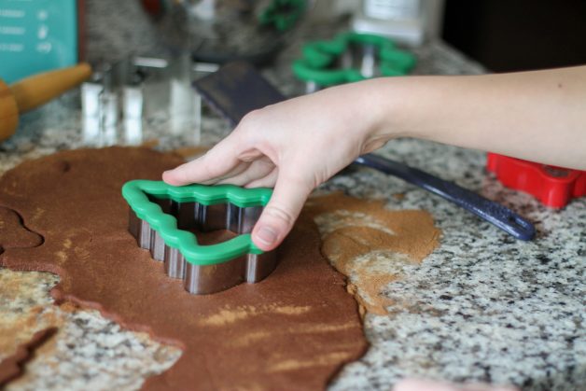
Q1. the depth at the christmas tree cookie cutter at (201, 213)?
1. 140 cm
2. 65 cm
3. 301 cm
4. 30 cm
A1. 2.

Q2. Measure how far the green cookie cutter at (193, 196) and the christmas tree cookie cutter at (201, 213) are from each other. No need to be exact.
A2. 1 cm.

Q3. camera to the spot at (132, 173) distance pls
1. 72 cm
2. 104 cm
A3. 1.

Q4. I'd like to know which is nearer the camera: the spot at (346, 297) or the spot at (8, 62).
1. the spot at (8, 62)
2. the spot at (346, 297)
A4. 2.

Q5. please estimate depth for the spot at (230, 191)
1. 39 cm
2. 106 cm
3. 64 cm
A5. 3.

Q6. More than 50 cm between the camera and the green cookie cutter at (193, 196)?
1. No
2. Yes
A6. 2.

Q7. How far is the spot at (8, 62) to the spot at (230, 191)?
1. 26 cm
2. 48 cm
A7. 1.

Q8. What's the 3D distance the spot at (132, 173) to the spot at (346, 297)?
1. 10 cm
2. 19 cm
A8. 2.

